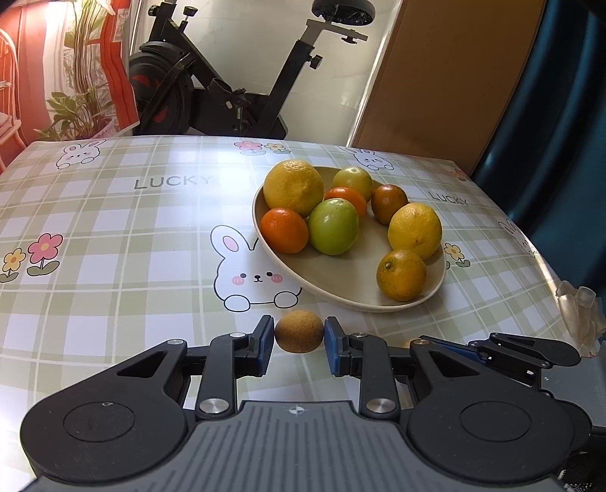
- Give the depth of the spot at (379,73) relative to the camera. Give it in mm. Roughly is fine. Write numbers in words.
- Four hundred ninety-eight millimetres.
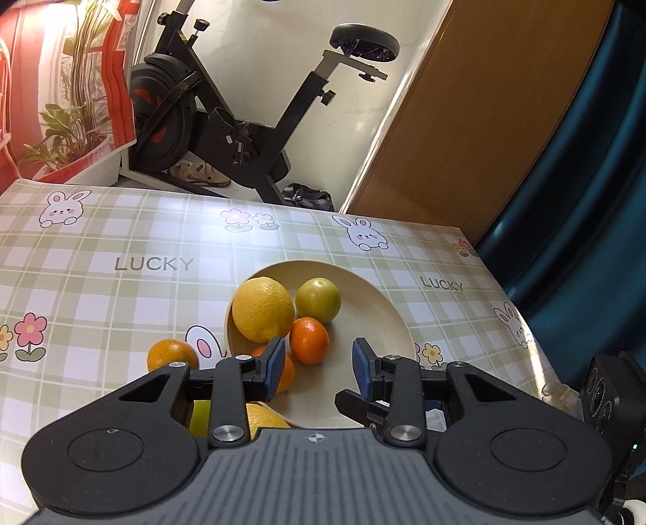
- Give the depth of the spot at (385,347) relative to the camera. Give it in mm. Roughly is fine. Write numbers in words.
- Three hundred ten millimetres.
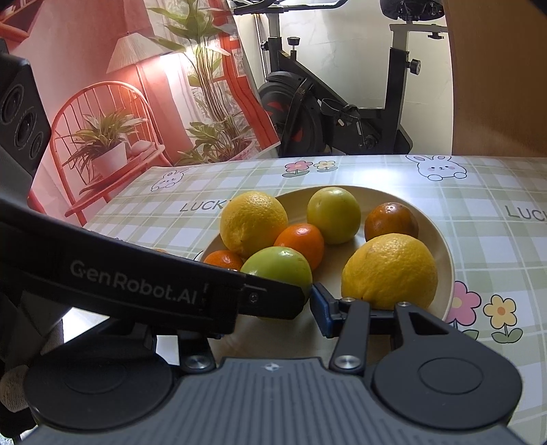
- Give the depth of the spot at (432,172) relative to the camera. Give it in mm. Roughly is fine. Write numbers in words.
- Two hundred sixty-two millimetres.
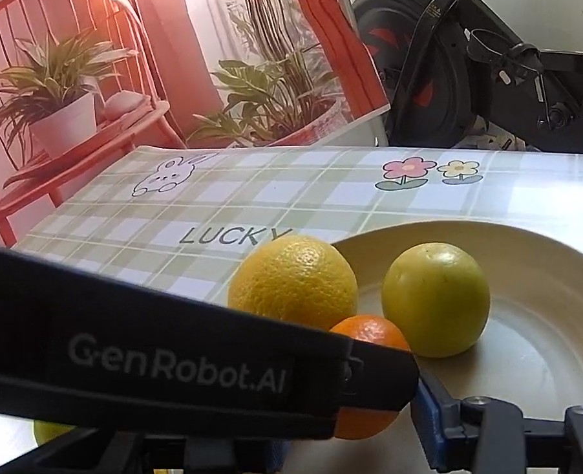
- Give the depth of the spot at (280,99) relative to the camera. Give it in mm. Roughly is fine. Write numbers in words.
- One thousand fifty millimetres.
